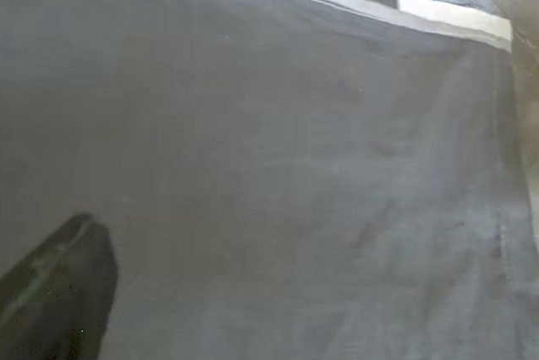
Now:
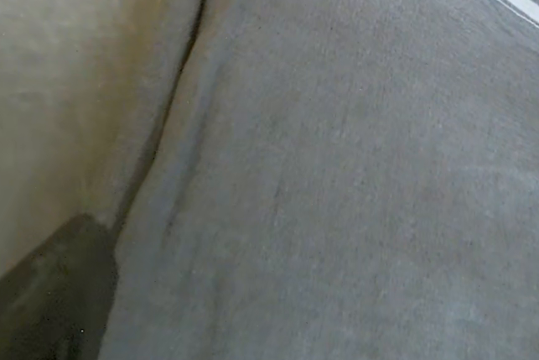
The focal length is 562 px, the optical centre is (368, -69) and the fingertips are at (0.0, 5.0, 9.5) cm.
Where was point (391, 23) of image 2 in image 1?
[144, 35]
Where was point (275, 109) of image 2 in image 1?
out of view
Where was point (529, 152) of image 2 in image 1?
[331, 136]
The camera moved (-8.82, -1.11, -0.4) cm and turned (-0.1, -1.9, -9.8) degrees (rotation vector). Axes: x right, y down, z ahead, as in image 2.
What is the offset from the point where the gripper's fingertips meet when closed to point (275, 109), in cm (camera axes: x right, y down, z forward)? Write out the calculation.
Same point in image 1: out of view, so can't triangulate
Depth ≈ 18.1 cm
Right of the camera ≈ -3.0 cm
Down from the camera ≈ 5.4 cm
From the fingertips = (right, down, depth) − fingertips = (-3.0, 5.4, 18.1) − (0.0, 5.0, 9.5) = (-3.0, 0.4, 8.6) cm
Between the fingers? no
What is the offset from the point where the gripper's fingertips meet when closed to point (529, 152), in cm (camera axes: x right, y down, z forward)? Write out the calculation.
Same point in image 1: (331, 136)
Lens distortion: small
With the camera's turn undone = (331, 136) rotated by (0.1, 1.9, 9.8) degrees = (315, 127)
Parallax in x = 315 − 529 = -214 px
Pixels from centre = 315 − 368 = -53 px
Depth = (focal length × move right − pixels from centre × move ahead) ÷ parallax = (562 × (-8.82) − (-53) × (-0.4)) ÷ (-214) = (-4956.84 − 21.2) ÷ (-214) = -4978.04 ÷ (-214) = 23.3 cm
Right of the camera ≈ 6.7 cm
Down from the camera ≈ 8.6 cm
From the fingertips = (right, down, depth) − fingertips = (6.7, 8.6, 23.3) − (0.0, 5.0, 9.5) = (6.7, 3.6, 13.8) cm
Between the fingers? no
